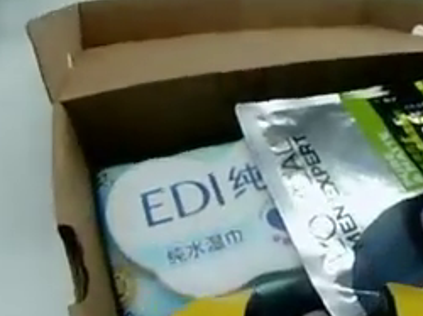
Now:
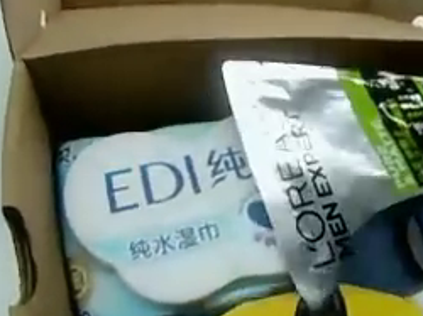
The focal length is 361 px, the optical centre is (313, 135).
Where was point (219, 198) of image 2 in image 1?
[241, 208]
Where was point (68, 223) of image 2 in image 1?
[111, 238]
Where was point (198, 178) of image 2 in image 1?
[222, 192]
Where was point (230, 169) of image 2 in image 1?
[249, 182]
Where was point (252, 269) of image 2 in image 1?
[273, 266]
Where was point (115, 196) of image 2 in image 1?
[151, 212]
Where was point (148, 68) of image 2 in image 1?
[170, 101]
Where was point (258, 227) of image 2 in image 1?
[275, 230]
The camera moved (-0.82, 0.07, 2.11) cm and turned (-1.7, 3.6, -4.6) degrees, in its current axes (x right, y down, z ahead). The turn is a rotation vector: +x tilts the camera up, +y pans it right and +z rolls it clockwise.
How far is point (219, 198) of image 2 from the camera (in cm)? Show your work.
In image 1: (241, 208)
Lens distortion: small
Without the rotation = (241, 208) rotated by (1.7, -3.6, 4.6) degrees = (212, 191)
Disparity in x = 212 - 219 = -7 px, too small to triangulate
Depth by eye: about 12.7 cm
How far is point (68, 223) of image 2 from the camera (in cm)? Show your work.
In image 1: (111, 238)
Lens distortion: too large to triangulate
Depth by eye: about 10.4 cm
